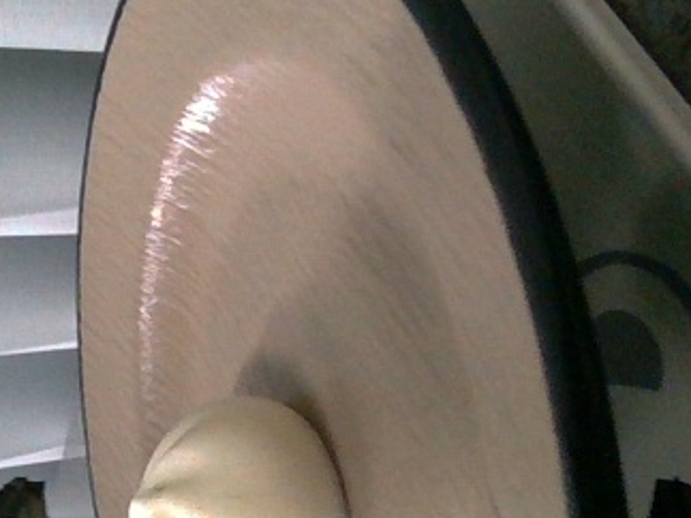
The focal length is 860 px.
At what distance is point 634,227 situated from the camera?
12.6cm

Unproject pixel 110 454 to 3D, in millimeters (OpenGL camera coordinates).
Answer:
(-73, -61, -256)

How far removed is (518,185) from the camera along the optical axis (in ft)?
0.27

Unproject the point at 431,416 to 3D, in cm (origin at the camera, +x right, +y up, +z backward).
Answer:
(1.4, -2.6, -14.2)

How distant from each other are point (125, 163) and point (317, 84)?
8.7 cm

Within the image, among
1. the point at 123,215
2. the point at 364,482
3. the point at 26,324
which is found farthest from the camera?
the point at 26,324

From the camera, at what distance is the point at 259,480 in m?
0.16

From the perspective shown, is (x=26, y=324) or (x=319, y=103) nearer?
(x=319, y=103)

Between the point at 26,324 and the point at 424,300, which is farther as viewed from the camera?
the point at 26,324

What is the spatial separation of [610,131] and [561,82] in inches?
0.51

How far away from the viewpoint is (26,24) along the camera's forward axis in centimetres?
30.3

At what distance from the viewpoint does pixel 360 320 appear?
16.1cm

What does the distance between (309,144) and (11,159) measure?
0.24m

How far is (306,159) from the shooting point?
167 millimetres

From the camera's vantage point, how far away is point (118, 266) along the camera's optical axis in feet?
0.79

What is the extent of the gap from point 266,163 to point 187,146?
0.03m

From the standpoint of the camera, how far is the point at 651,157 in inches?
4.88

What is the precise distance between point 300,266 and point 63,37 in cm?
18.7

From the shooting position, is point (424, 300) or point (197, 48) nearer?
point (424, 300)

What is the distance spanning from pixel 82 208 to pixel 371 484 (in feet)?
0.42

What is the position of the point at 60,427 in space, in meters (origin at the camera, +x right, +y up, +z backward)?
(-0.203, -0.120, -0.586)

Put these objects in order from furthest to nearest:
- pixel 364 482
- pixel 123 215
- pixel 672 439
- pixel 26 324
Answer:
1. pixel 26 324
2. pixel 123 215
3. pixel 364 482
4. pixel 672 439

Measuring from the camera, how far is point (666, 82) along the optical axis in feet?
0.41
